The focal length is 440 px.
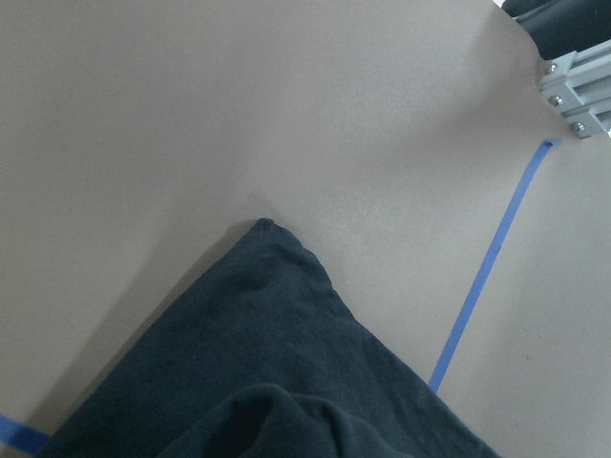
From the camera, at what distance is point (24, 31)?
0.21 meters

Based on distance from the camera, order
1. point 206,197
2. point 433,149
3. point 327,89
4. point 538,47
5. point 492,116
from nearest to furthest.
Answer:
point 206,197
point 327,89
point 433,149
point 492,116
point 538,47

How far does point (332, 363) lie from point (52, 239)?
0.16 metres

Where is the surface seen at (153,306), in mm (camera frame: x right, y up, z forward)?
(-78, -39, 227)

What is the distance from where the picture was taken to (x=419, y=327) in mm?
297

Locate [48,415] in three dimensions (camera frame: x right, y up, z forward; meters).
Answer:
(-0.120, -0.086, 0.205)

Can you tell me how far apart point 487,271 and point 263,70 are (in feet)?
0.70

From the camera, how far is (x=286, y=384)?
237 millimetres

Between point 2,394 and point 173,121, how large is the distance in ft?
0.50

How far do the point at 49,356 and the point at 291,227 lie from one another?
0.454ft

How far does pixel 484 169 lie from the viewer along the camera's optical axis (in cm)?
33.2

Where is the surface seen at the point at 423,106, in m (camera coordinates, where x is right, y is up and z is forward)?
(0.082, 0.088, 0.311)

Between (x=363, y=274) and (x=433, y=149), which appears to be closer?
(x=363, y=274)

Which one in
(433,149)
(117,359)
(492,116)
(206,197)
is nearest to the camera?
(117,359)

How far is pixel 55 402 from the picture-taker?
20.7 cm

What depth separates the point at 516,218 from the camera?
13.52 inches

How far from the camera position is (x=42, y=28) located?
0.699 feet

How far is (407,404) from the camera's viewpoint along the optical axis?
0.911 ft

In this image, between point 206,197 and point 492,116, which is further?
point 492,116

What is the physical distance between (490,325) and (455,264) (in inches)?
2.16

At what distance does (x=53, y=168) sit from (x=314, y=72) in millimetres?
157

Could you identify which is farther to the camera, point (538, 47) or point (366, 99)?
point (538, 47)

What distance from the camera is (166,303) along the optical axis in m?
0.23
